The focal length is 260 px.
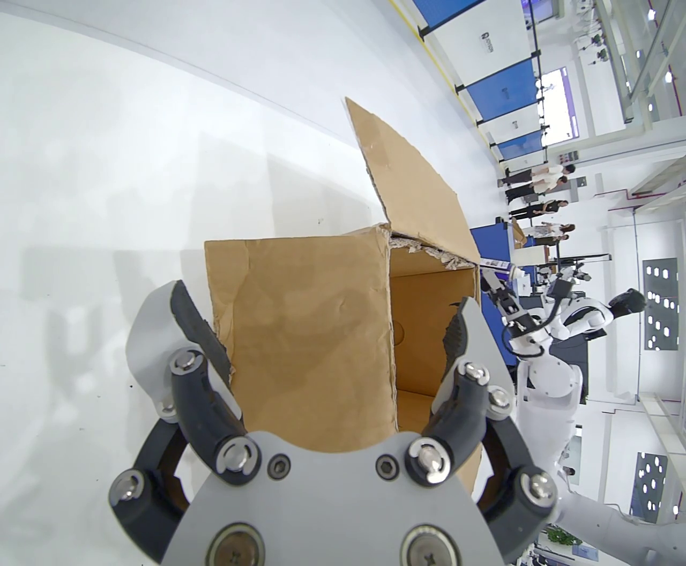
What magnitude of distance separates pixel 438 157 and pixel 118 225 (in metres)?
3.315

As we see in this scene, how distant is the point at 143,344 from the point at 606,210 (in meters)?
8.344

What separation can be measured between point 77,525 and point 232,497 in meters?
0.217

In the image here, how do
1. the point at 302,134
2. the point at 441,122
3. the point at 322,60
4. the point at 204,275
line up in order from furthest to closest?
the point at 441,122, the point at 322,60, the point at 302,134, the point at 204,275

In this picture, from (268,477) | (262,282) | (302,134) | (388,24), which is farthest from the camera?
(388,24)

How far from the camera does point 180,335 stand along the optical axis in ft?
0.286

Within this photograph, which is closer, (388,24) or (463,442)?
(463,442)

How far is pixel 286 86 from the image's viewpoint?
123.8cm

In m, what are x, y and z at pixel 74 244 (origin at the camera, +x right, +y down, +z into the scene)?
(-0.179, -0.032, 0.166)

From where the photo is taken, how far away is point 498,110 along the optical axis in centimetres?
412.4

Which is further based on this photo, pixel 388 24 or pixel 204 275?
pixel 388 24

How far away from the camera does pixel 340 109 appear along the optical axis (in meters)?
1.557

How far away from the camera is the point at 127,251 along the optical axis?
19.0 cm

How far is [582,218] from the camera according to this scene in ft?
18.535

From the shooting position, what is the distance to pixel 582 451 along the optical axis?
5263 mm

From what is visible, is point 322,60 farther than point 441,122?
No

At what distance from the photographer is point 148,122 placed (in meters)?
0.204

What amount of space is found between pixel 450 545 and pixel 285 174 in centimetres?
34.6

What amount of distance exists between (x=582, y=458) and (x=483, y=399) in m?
8.494

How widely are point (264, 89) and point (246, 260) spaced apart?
1.354m

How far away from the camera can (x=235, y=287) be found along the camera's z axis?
6.34 inches

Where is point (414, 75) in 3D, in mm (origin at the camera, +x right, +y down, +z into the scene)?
(815, -2180, 2500)

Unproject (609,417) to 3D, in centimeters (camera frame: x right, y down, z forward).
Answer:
(597.8, 276.7, 501.7)
